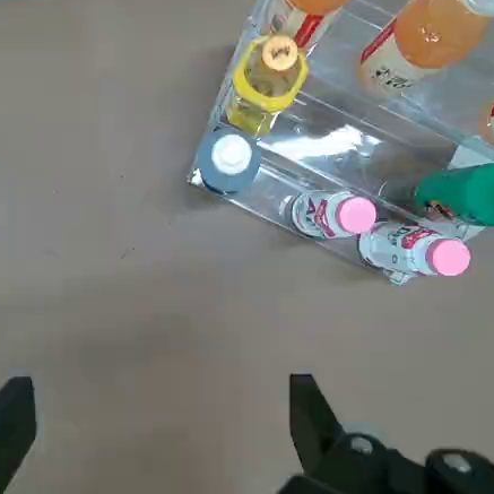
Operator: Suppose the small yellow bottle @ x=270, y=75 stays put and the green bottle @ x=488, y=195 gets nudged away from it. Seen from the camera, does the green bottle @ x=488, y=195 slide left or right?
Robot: right
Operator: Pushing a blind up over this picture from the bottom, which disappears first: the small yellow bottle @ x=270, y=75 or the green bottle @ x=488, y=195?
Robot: the green bottle
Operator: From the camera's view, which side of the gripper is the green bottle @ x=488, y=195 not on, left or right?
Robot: left
